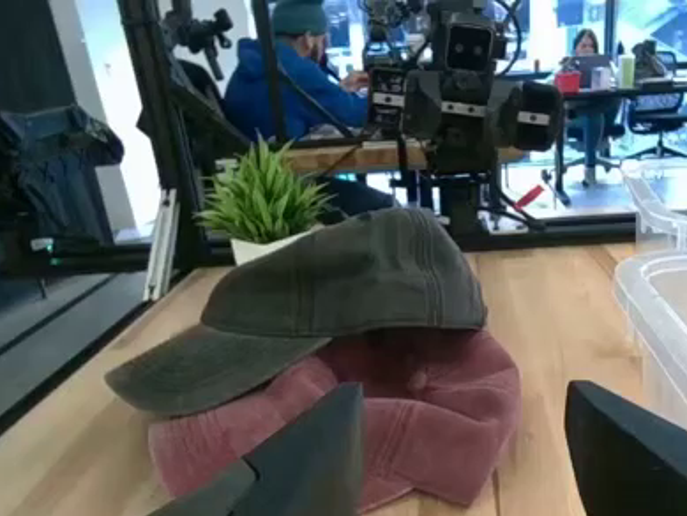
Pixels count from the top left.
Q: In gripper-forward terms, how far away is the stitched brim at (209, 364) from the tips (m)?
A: ~0.249m
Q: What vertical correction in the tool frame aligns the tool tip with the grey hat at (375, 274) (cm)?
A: 4.9cm down
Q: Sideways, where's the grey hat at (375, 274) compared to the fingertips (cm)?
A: 4.2cm to the left
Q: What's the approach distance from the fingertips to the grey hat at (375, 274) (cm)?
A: ~26.5cm
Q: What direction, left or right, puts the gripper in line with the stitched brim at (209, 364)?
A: left
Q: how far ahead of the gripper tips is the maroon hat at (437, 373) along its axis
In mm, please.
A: ~257mm
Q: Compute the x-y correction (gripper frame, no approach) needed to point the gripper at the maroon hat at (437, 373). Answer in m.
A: 0.001m to the left, 0.116m down
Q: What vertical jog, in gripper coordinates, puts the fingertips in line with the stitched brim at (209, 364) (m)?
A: 0.106m down
